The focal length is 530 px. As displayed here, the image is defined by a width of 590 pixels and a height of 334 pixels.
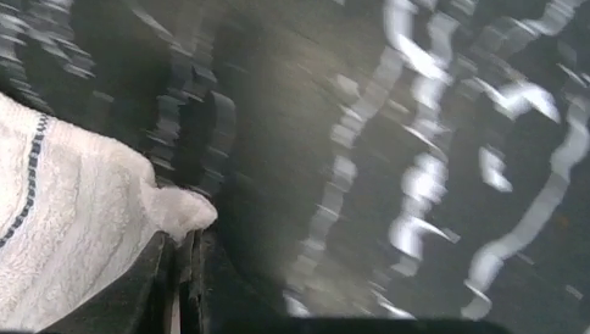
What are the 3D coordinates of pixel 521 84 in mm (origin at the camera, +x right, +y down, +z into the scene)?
(60, -22, 156)

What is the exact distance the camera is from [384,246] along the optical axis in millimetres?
159

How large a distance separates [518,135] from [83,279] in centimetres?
13.0

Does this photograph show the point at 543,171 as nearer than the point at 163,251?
No

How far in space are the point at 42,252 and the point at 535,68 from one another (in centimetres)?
14.6

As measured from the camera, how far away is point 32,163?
137 millimetres

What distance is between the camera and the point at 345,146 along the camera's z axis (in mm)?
152

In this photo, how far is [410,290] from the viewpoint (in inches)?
6.40

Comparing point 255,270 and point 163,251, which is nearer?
point 163,251

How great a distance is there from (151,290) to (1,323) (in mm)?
79

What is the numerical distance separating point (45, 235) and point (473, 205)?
0.122 metres

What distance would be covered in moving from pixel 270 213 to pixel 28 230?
69mm

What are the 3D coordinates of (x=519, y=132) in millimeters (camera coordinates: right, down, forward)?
(61, -10, 158)

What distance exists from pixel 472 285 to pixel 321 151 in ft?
0.201

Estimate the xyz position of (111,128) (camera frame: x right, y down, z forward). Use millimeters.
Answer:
(-51, -11, 141)

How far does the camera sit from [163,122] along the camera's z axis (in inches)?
5.63

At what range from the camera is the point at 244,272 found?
0.154 metres

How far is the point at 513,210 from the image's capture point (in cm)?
16.2

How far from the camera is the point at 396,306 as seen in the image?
0.163 meters

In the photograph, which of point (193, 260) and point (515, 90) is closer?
point (193, 260)

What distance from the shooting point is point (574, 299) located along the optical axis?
17.0 centimetres
